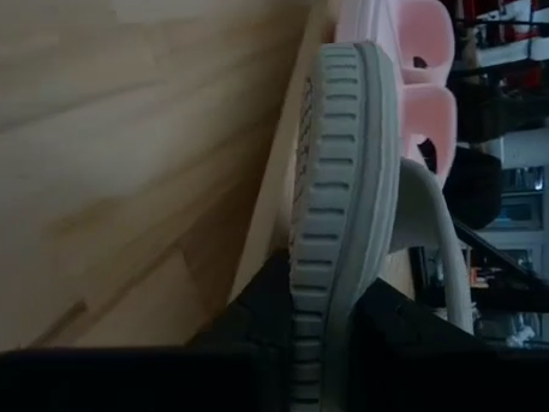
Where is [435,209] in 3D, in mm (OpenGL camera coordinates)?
(55, -1, -132)

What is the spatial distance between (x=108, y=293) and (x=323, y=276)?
0.105 meters

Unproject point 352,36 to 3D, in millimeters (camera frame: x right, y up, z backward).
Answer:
(45, 98, -224)

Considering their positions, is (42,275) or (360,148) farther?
(42,275)

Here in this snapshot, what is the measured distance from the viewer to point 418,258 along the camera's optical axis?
31.61 inches

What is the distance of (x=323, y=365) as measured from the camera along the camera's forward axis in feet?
0.258

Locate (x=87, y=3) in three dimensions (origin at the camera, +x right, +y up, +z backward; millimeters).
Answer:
(-73, 79, -150)

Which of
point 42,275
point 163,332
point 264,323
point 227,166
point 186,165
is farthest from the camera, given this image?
point 227,166

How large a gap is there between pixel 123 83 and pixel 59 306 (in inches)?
3.65

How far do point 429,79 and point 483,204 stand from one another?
2.157 metres

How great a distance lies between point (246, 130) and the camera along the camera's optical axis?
249 mm

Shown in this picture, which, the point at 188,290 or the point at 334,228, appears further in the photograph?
the point at 188,290

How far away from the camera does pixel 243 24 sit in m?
0.255

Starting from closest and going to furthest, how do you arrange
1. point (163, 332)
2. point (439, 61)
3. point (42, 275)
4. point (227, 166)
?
point (42, 275) < point (163, 332) < point (227, 166) < point (439, 61)

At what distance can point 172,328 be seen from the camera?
0.584 feet

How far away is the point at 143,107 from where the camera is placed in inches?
6.83

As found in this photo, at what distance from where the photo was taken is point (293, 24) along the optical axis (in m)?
0.327

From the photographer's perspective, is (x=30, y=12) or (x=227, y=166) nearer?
(x=30, y=12)

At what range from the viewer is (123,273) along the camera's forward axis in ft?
0.513

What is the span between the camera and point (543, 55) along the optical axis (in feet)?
6.211

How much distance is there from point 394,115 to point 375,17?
174 mm

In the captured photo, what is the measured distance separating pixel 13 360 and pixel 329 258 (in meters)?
0.056

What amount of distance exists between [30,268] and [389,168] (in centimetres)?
11.5
